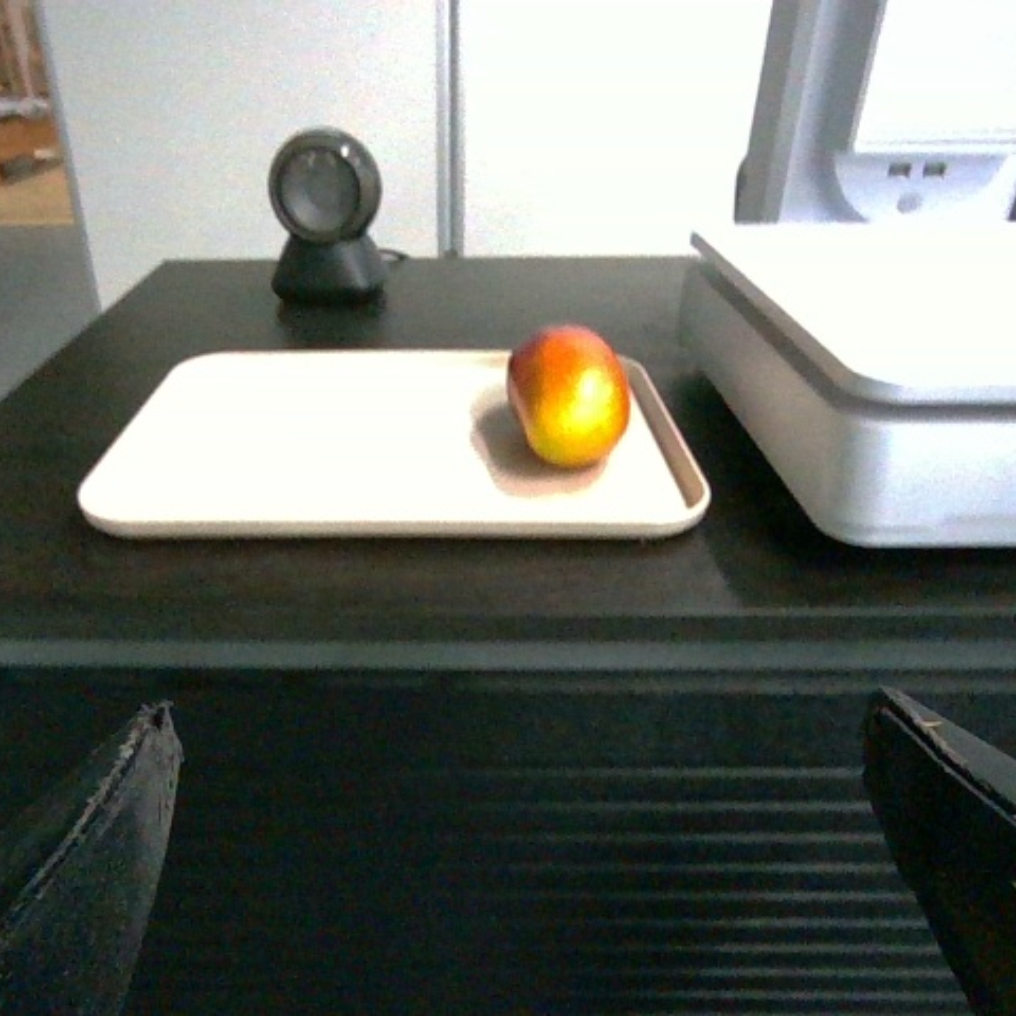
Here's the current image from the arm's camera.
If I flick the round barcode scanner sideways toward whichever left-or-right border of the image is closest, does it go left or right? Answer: Left.
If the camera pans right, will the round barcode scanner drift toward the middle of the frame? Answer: No.
